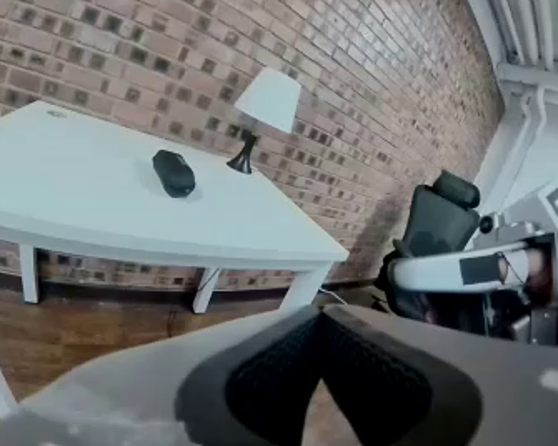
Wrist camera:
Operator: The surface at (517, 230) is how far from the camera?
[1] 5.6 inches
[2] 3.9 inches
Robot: [1] 5.6 inches
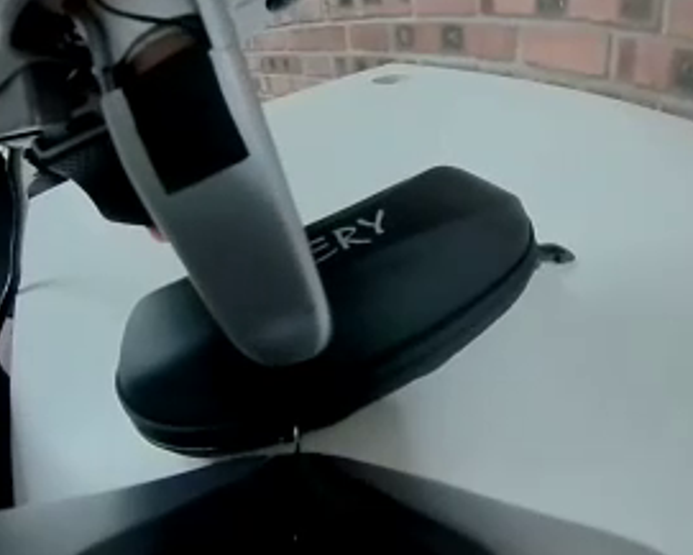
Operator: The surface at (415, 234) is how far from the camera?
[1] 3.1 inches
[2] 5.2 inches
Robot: [2] 5.2 inches
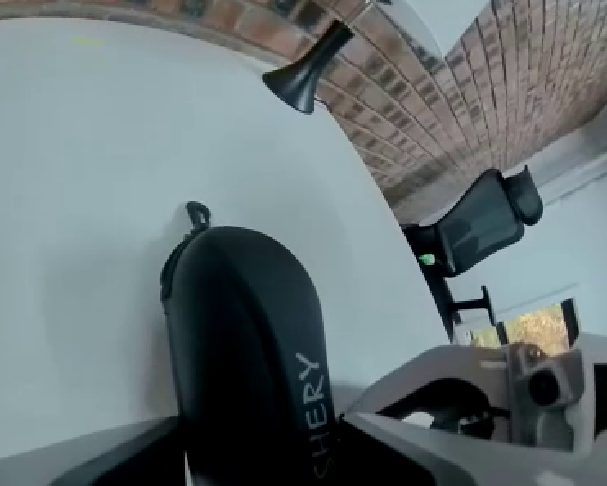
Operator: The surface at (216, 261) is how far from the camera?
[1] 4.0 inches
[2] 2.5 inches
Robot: [1] 4.0 inches
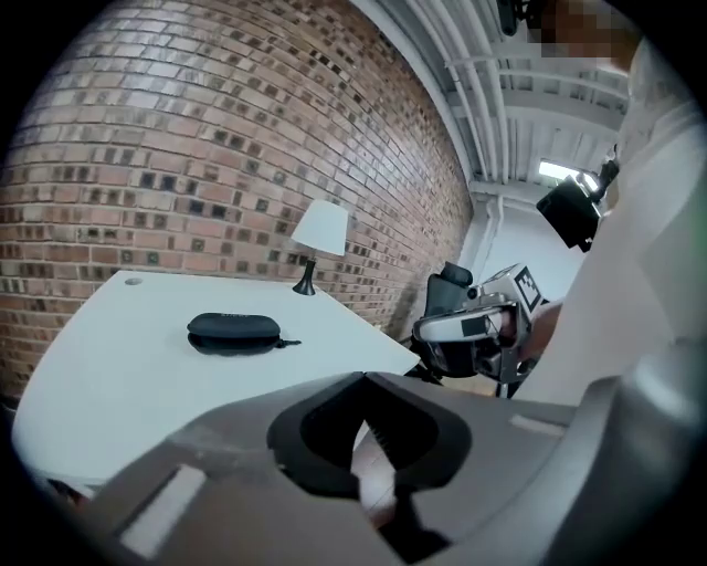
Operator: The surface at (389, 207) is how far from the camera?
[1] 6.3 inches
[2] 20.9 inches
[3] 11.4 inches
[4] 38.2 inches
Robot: [4] 38.2 inches
